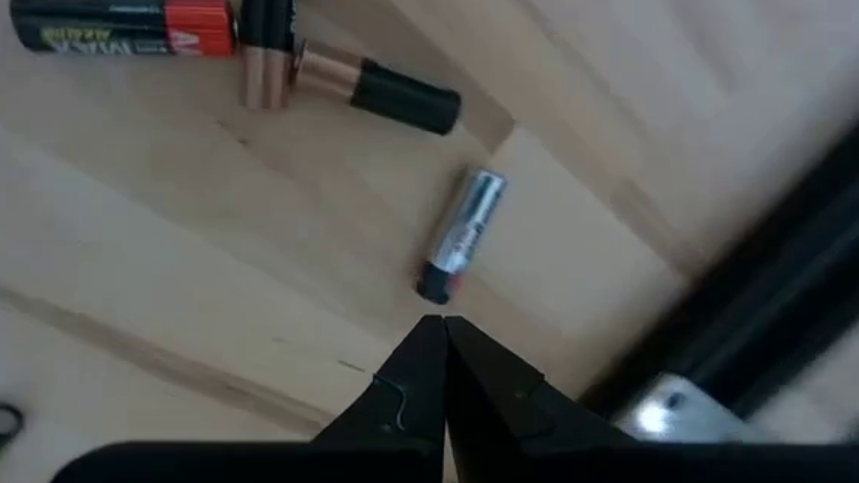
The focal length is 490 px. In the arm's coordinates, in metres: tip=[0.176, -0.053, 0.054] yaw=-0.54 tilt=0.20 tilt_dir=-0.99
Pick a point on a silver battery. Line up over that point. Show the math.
Silver battery: pixel (455, 234)
Where the gripper would land: (394, 221)
Gap right in the picture ≈ 0.020 m
Gap up in the picture ≈ -0.003 m
Picture right, in the arm's axes = (cos(yaw), sin(yaw)) = (cos(-0.54), sin(-0.54)) = (0.858, -0.514)
Picture up, in the arm's axes = (-sin(yaw), cos(yaw)) = (0.514, 0.858)
Move = gap right × picture right + gap up × picture up = 0.020 × (0.858, -0.514) + (-0.003) × (0.514, 0.858) = (0.016, -0.013) m
Target = tip + move = (0.176, -0.053) + (0.016, -0.013) = (0.192, -0.066) m
Distance to move = √(0.016² + (-0.013)²) = 0.021 m
Lined up before the move (within 0.02 m)? 0.021 ≥ 0.02, so no
